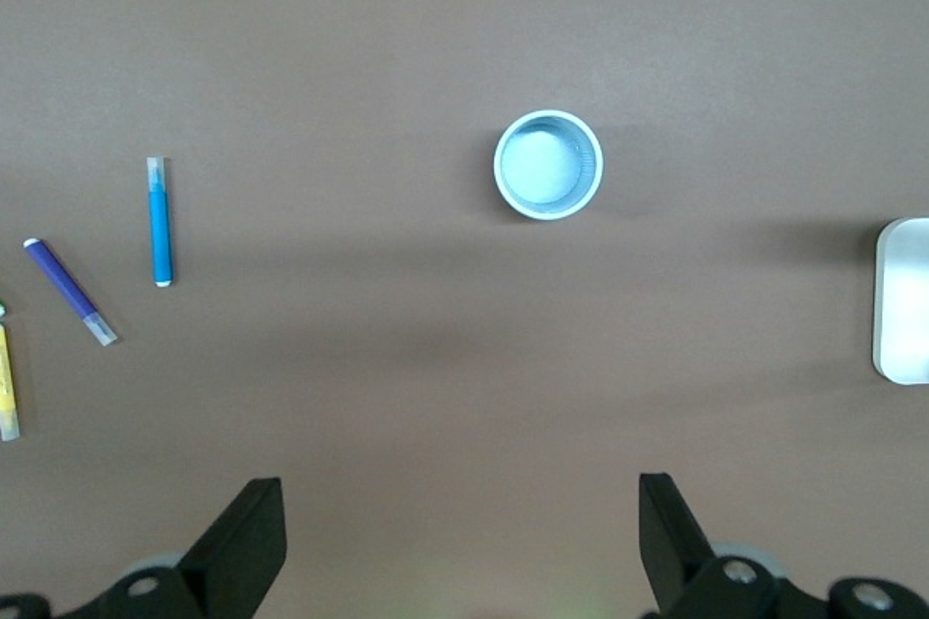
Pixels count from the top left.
| fingertips to the blue cup | 44.8 centimeters |
